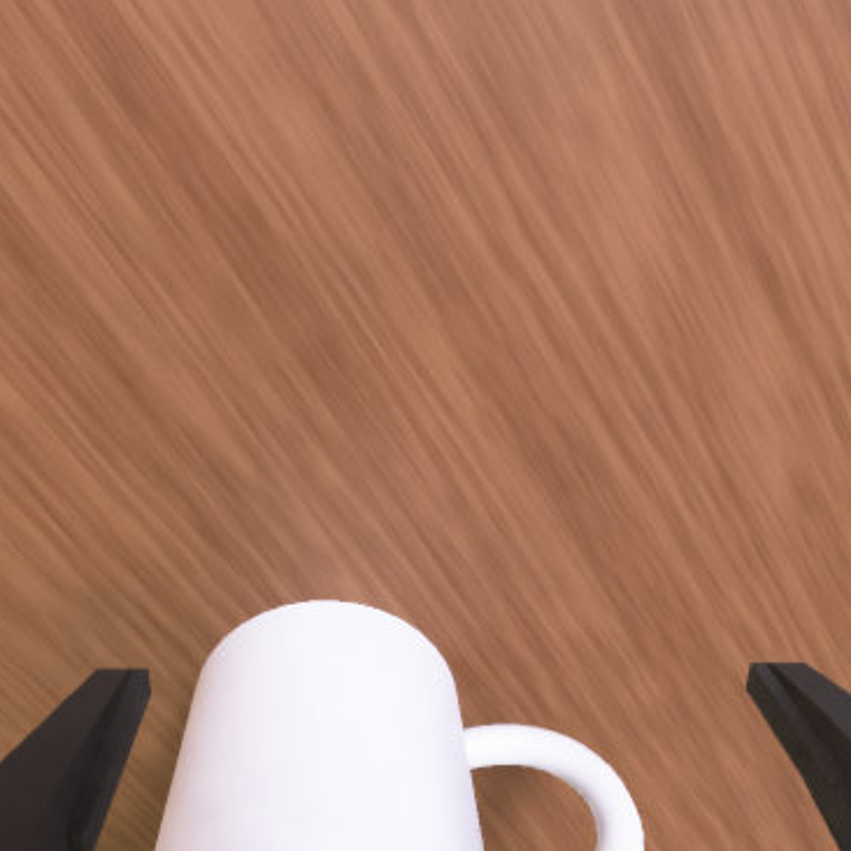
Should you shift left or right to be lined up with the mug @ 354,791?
Left.
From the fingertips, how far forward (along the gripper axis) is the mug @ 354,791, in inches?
1.2 inches.
